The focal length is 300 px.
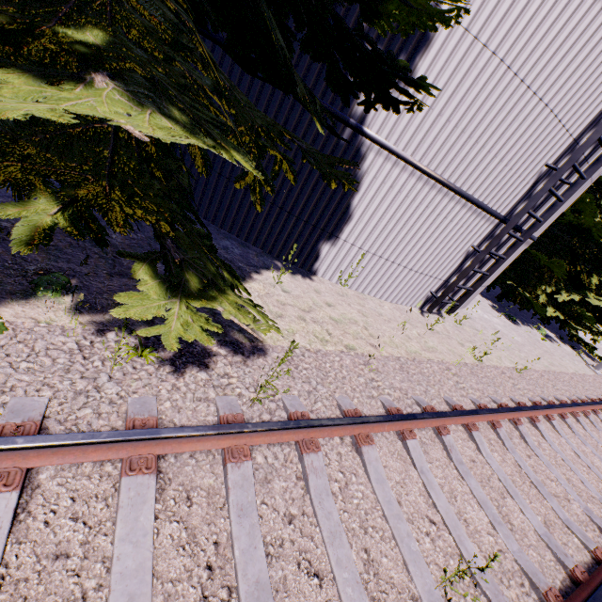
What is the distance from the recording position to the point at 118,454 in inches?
86.4

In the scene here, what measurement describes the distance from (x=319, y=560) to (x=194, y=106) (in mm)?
3898

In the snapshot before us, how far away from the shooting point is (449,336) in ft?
25.1

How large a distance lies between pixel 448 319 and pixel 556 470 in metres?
4.24

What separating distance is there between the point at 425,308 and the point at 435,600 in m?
6.50

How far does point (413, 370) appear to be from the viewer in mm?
5430

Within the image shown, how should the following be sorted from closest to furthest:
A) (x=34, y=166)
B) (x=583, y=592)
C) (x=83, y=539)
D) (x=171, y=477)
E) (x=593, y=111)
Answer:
(x=83, y=539), (x=171, y=477), (x=34, y=166), (x=583, y=592), (x=593, y=111)

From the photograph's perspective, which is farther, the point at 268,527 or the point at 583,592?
the point at 583,592

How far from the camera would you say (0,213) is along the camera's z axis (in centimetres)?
221

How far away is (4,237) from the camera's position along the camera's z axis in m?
3.47

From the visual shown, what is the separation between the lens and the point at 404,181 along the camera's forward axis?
5527 mm

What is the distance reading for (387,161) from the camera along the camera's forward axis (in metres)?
5.32

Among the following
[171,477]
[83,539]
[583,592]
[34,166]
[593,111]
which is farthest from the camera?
[593,111]

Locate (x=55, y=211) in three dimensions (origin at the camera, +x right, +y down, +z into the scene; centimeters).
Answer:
(-198, -73, 243)

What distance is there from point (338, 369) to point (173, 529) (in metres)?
2.78

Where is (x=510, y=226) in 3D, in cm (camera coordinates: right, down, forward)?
(440, -157, 633)

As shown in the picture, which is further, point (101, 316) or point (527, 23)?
point (527, 23)

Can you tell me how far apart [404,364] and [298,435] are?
123 inches

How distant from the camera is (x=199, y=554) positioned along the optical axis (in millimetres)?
2088

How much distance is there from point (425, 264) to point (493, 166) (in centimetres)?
225

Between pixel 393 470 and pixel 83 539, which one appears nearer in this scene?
pixel 83 539

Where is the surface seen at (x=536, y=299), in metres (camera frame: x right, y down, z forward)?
(9.67, -0.06, 12.35)

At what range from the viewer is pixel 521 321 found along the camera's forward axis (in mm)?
12750
